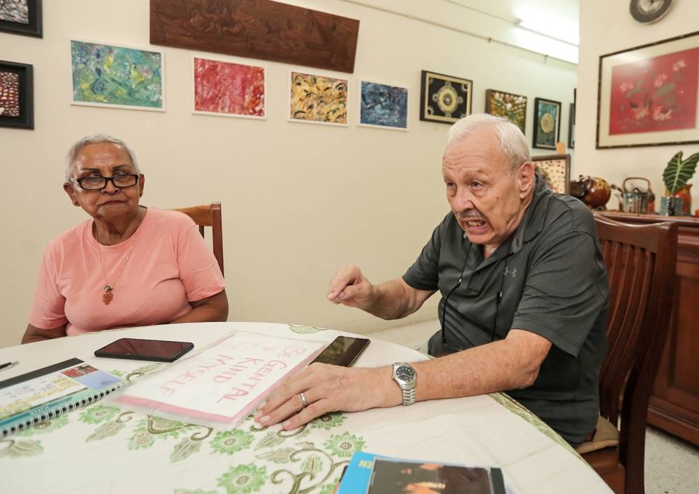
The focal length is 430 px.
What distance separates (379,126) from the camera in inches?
129

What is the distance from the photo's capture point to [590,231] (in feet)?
3.36

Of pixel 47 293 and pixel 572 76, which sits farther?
pixel 572 76

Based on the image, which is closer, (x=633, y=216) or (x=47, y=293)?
(x=47, y=293)

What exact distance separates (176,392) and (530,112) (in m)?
4.18

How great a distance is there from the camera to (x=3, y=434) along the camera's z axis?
2.23 feet

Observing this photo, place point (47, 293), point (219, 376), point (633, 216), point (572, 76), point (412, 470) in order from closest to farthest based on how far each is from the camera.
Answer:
point (412, 470)
point (219, 376)
point (47, 293)
point (633, 216)
point (572, 76)

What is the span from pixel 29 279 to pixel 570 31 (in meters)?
4.77

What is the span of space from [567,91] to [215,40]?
3.54 m

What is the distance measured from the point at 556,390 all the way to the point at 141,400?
92cm

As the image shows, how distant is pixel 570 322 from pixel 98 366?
3.35 ft

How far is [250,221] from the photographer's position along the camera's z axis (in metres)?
2.84

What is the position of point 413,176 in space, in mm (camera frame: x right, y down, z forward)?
(518, -572, 3516)

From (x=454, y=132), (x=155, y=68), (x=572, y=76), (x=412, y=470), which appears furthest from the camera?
(x=572, y=76)

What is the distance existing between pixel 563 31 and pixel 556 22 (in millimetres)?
144

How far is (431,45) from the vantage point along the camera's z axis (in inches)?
135

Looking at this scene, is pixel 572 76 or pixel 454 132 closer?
pixel 454 132

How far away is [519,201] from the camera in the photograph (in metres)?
1.12

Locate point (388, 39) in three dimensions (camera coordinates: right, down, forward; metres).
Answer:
(0.29, -1.54, 3.23)

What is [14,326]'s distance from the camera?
7.48 feet

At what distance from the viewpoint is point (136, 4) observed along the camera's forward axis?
238 centimetres

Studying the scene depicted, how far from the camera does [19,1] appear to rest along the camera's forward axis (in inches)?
82.6

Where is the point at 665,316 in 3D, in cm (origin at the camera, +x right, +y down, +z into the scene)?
(79, 17, 108)
